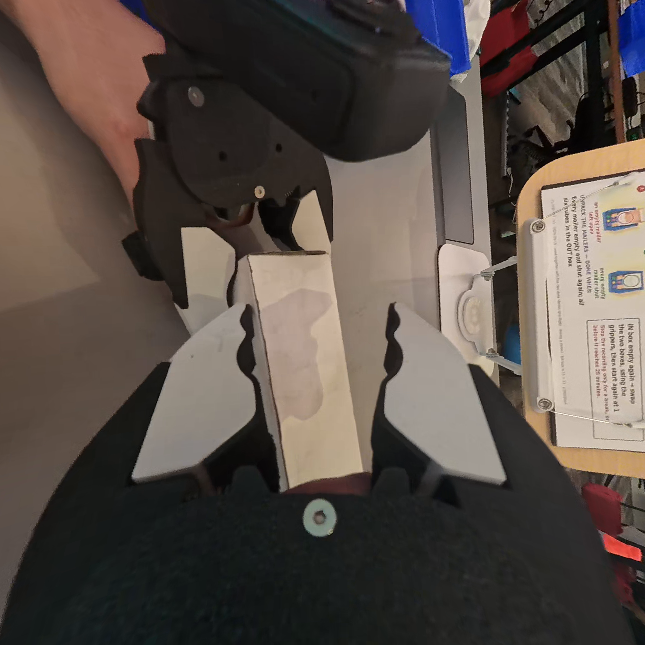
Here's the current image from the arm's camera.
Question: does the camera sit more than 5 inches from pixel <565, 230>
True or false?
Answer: True.

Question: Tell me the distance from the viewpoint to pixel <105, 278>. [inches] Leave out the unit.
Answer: 7.4

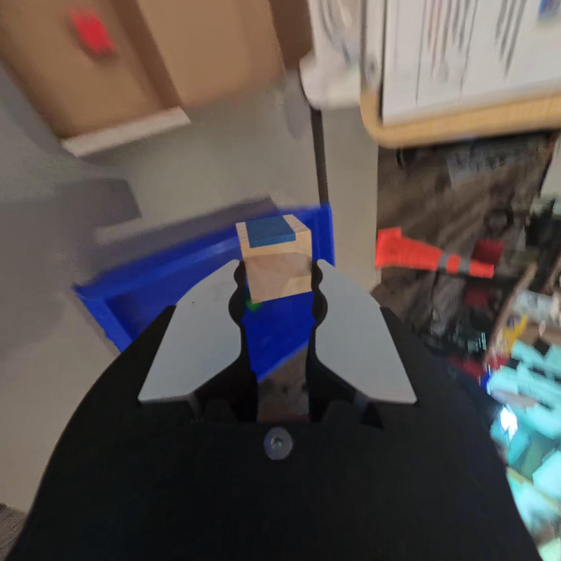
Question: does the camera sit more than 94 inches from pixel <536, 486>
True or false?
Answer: True.

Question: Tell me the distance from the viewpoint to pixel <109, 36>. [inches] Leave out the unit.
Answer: 8.4

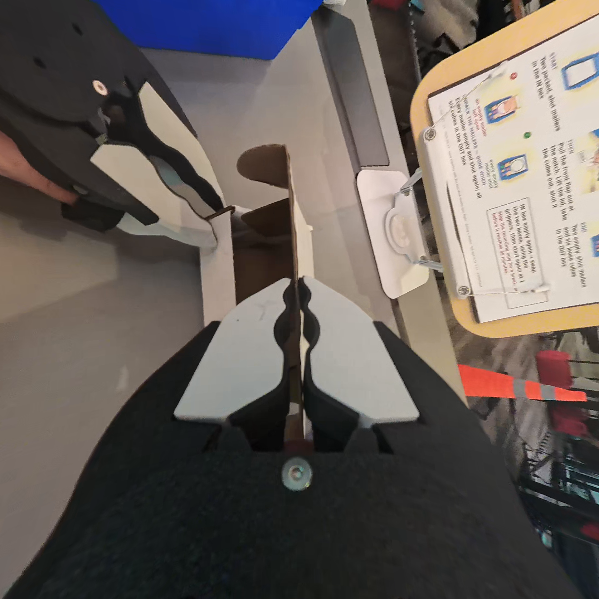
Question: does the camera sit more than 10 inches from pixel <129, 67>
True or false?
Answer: False.

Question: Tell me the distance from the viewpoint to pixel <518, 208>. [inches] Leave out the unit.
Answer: 11.4

